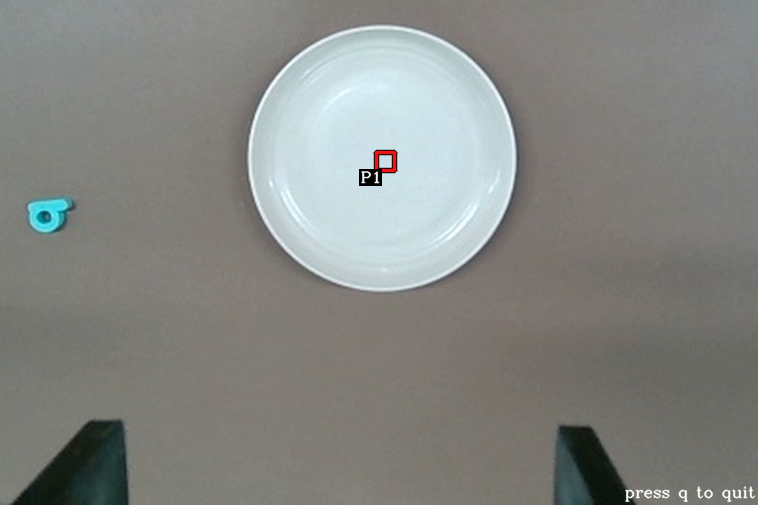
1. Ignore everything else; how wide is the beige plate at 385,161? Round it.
About 0.20 m.
